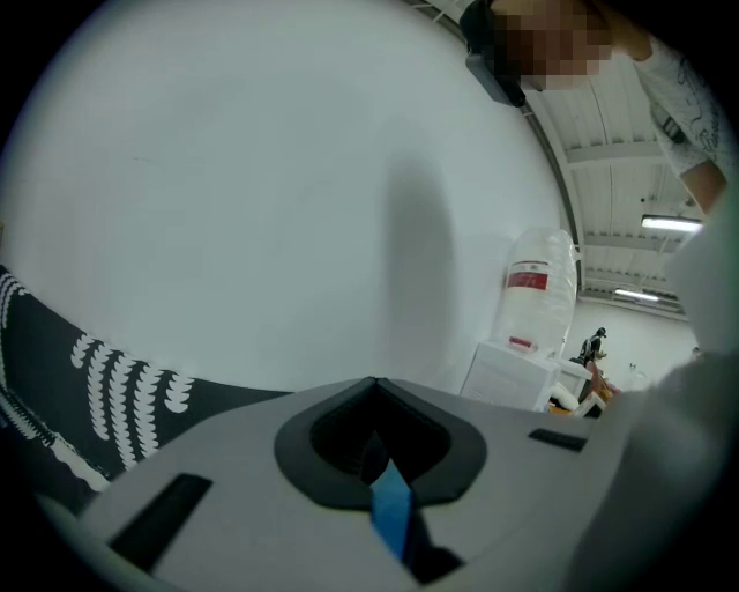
Q1. Which one is more in the foreground, point [493, 186] or point [248, 342]?
A. point [248, 342] B. point [493, 186]
A1. A

Q2. Which one is more in the foreground, point [440, 349] or point [318, 353]?
A. point [318, 353] B. point [440, 349]
A2. A

Q3. Which one is more in the foreground, point [381, 137] or point [310, 146]?
A. point [381, 137] B. point [310, 146]
A3. B

Q4. i need the depth for point [258, 180]
A. 6.2 inches B. 10.0 inches
A4. B

Q5. Any idea how far point [310, 146] is from point [318, 353]?
A. 28.8 inches B. 17.0 inches
A5. B

Q6. Calculate the distance from point [381, 137] to point [440, 349].
A. 57.8 inches B. 24.4 inches C. 37.5 inches
A6. B

